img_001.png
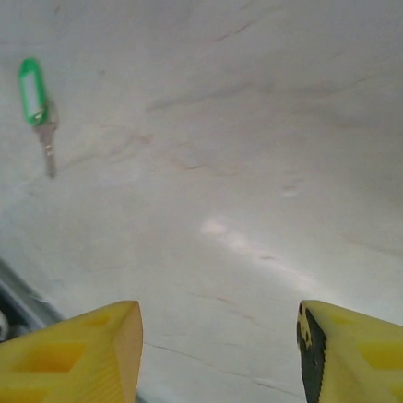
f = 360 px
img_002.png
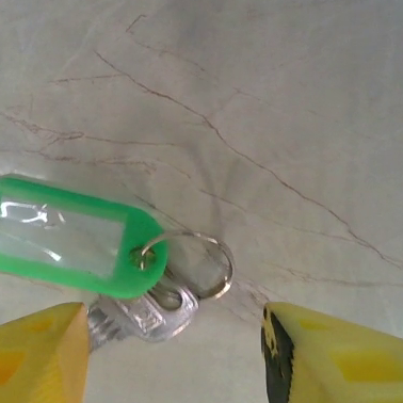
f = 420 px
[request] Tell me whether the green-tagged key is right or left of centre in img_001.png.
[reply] left
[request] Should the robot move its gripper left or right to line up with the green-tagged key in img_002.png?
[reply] left
